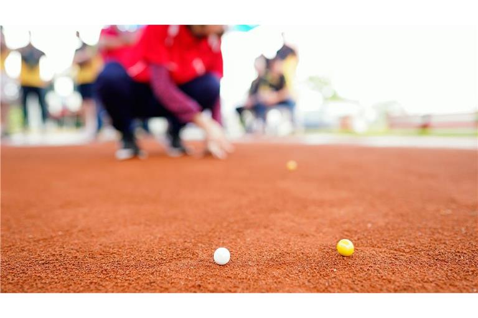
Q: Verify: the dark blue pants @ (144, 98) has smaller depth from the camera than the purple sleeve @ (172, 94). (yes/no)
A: no
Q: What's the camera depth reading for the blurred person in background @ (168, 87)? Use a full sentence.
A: Measured from the camera, the blurred person in background @ (168, 87) is 1.93 m away.
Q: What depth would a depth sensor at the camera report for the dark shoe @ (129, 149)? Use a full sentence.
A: From the lens, the dark shoe @ (129, 149) is about 2.17 m away.
